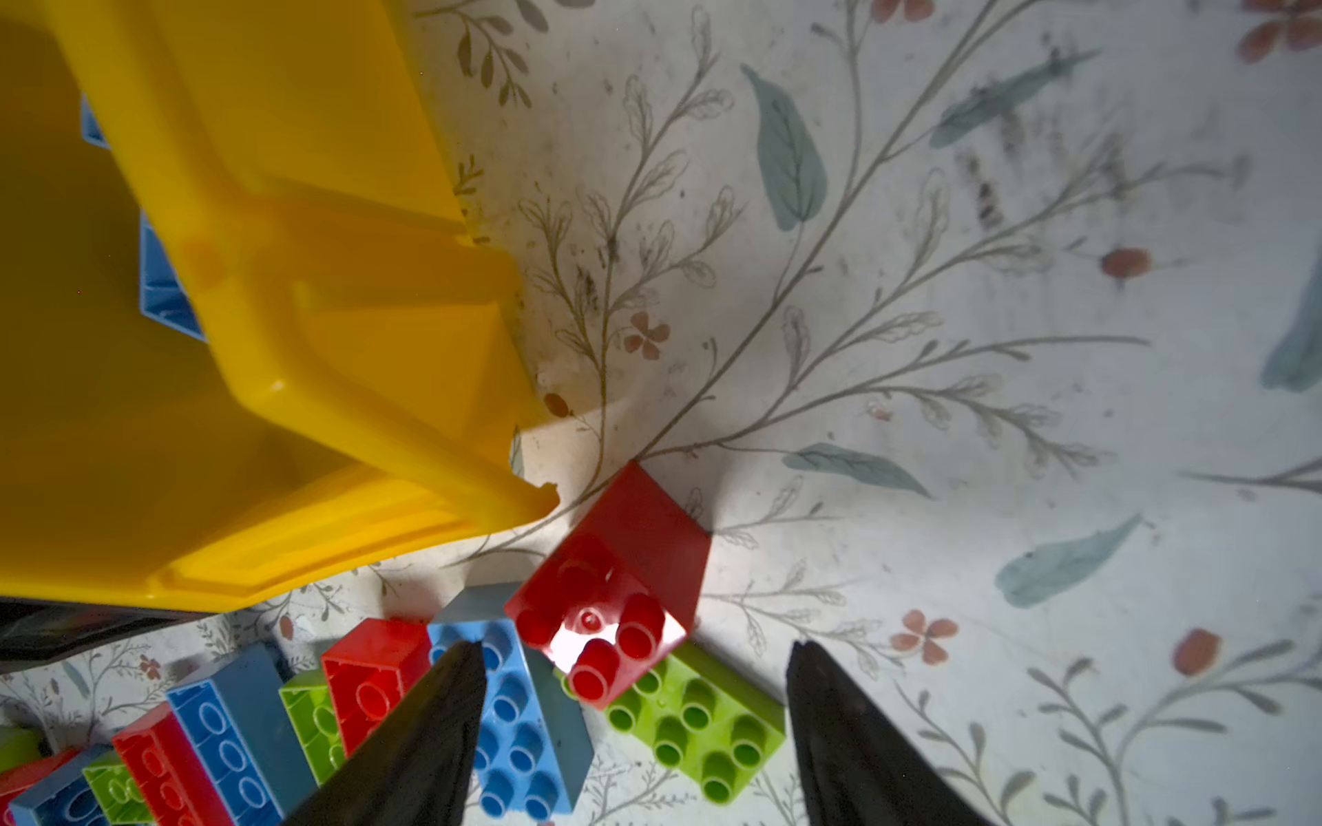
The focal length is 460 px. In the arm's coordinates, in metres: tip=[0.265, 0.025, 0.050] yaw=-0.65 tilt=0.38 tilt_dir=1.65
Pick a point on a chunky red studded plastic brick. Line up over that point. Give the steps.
Chunky red studded plastic brick: pixel (603, 609)
Where the gripper would land: (644, 667)
Offset right in the picture ≈ -0.009 m
Offset up in the picture ≈ 0.009 m
Picture right, in the arm's axes = (cos(yaw), sin(yaw)) = (cos(-0.65), sin(-0.65)) = (0.796, -0.605)
Picture up, in the arm's axes = (-sin(yaw), cos(yaw)) = (0.605, 0.796)
Move = offset right × picture right + offset up × picture up = -0.009 × (0.796, -0.605) + 0.009 × (0.605, 0.796) = (-0.002, 0.013) m
Target = tip + move = (0.265, 0.025) + (-0.002, 0.013) = (0.263, 0.038) m
Length of the move = √((-0.002)² + 0.013²) = 0.013 m
Lined up to begin with (within 0.02 m)? 0.013 < 0.02, so yes
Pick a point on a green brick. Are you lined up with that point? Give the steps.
Green brick: pixel (305, 695)
Where the gripper would land: (644, 667)
Offset right in the picture ≈ -0.147 m
Offset up in the picture ≈ -0.070 m
Picture right, in the arm's axes = (cos(yaw), sin(yaw)) = (cos(-0.65), sin(-0.65)) = (0.796, -0.605)
Picture up, in the arm's axes = (-sin(yaw), cos(yaw)) = (0.605, 0.796)
Move = offset right × picture right + offset up × picture up = -0.147 × (0.796, -0.605) + (-0.070) × (0.605, 0.796) = (-0.159, 0.033) m
Target = tip + move = (0.265, 0.025) + (-0.159, 0.033) = (0.106, 0.058) m
Length of the move = √((-0.159)² + 0.033²) = 0.162 m
Lined up (within 0.02 m)? 0.162 ≥ 0.02, so no
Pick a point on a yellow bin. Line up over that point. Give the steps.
Yellow bin: pixel (172, 500)
Where the gripper would land: (644, 667)
Offset right in the picture ≈ -0.146 m
Offset up in the picture ≈ 0.016 m
Picture right, in the arm's axes = (cos(yaw), sin(yaw)) = (cos(-0.65), sin(-0.65)) = (0.796, -0.605)
Picture up, in the arm's axes = (-sin(yaw), cos(yaw)) = (0.605, 0.796)
Move = offset right × picture right + offset up × picture up = -0.146 × (0.796, -0.605) + 0.016 × (0.605, 0.796) = (-0.107, 0.101) m
Target = tip + move = (0.265, 0.025) + (-0.107, 0.101) = (0.158, 0.126) m
Length of the move = √((-0.107)² + 0.101²) = 0.147 m
Lined up to begin with (within 0.02 m)? 0.147 ≥ 0.02, so no
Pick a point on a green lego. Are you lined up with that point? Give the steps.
Green lego: pixel (709, 724)
Where the gripper would land: (644, 667)
Offset right in the picture ≈ 0.011 m
Offset up in the picture ≈ -0.036 m
Picture right, in the arm's axes = (cos(yaw), sin(yaw)) = (cos(-0.65), sin(-0.65)) = (0.796, -0.605)
Picture up, in the arm's axes = (-sin(yaw), cos(yaw)) = (0.605, 0.796)
Move = offset right × picture right + offset up × picture up = 0.011 × (0.796, -0.605) + (-0.036) × (0.605, 0.796) = (-0.013, -0.035) m
Target = tip + move = (0.265, 0.025) + (-0.013, -0.035) = (0.252, -0.010) m
Length of the move = √((-0.013)² + (-0.035)²) = 0.037 m
Lined up (within 0.02 m)? 0.037 ≥ 0.02, so no
